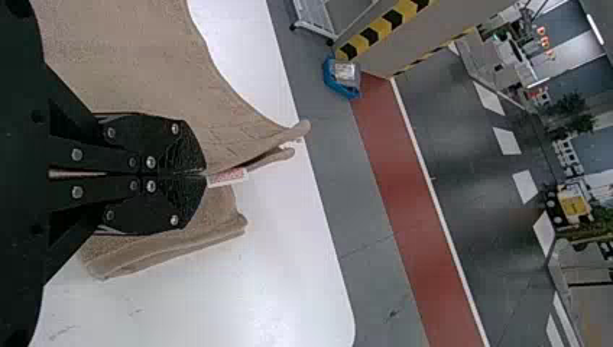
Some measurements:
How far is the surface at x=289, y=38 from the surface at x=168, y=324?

201.4 centimetres

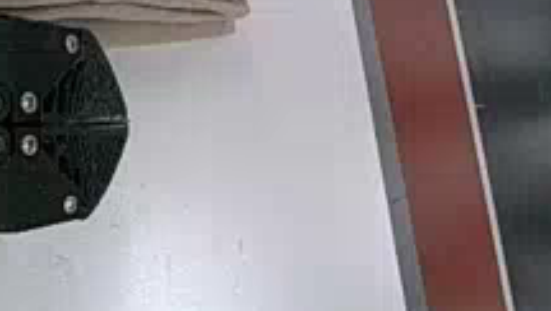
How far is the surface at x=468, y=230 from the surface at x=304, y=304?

241.7 centimetres

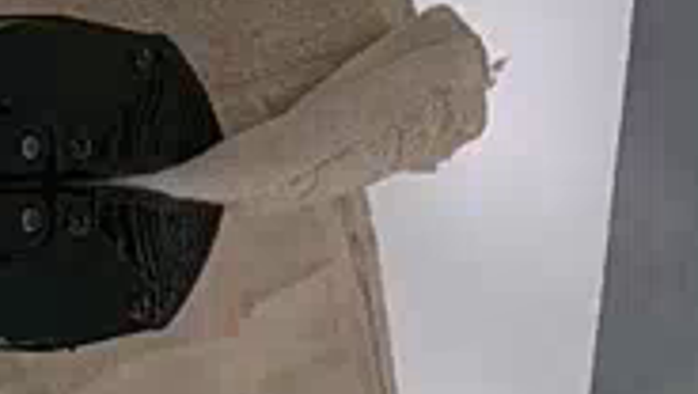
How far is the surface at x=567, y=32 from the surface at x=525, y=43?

2.8 centimetres

